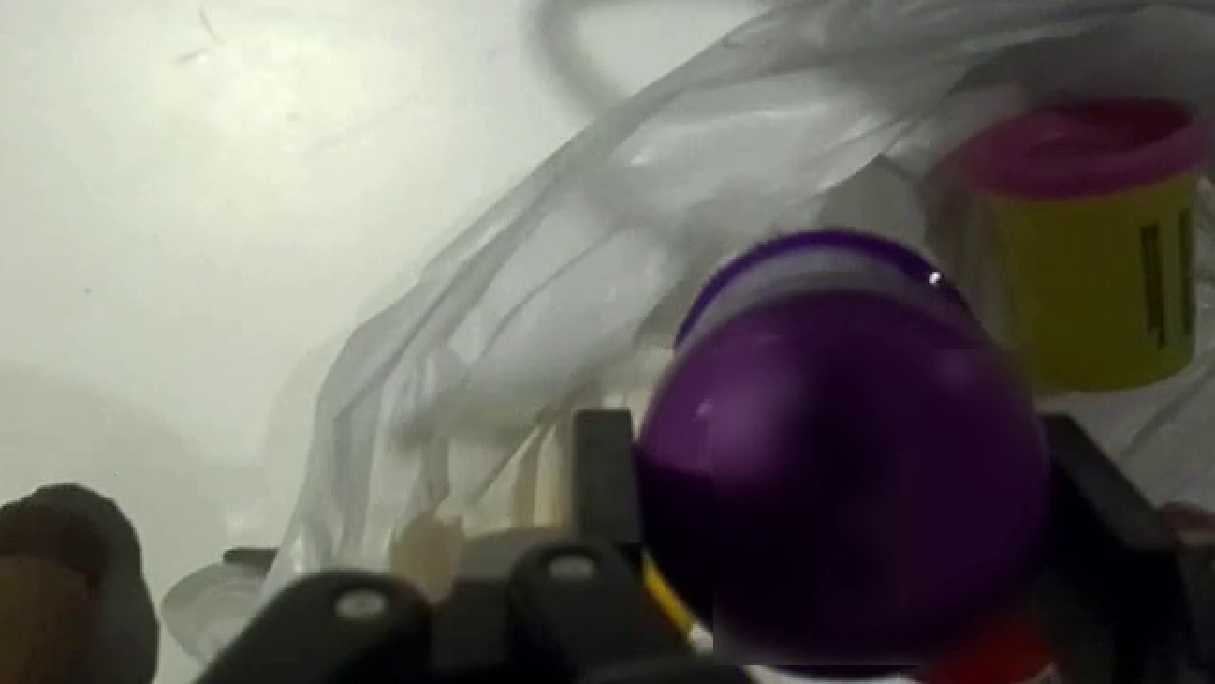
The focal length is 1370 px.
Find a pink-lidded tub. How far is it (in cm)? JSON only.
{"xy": [1097, 282], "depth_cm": 29.5}
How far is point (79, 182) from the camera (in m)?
0.339
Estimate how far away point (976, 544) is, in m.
0.154
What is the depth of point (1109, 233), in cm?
28.9
